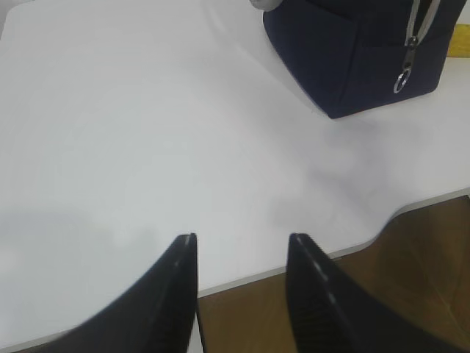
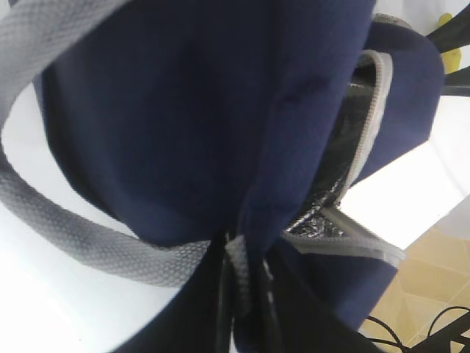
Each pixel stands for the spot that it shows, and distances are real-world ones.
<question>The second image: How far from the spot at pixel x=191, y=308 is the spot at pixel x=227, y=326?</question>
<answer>10 mm</answer>
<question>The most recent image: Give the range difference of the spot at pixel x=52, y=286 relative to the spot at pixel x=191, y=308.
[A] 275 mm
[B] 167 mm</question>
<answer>[B]</answer>
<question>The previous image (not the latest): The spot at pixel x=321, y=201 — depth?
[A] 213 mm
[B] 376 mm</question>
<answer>[B]</answer>
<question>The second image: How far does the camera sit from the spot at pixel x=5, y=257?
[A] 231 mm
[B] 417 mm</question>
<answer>[A]</answer>
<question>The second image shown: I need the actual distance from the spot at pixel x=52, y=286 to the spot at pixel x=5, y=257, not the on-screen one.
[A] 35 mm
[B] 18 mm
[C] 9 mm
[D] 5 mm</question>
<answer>[A]</answer>
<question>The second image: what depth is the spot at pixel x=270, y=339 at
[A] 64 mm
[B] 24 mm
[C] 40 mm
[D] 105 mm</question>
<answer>[A]</answer>
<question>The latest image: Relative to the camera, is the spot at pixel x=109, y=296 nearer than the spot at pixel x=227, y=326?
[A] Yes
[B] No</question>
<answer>[B]</answer>
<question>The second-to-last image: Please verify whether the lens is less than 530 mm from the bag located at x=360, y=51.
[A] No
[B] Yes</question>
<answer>[B]</answer>
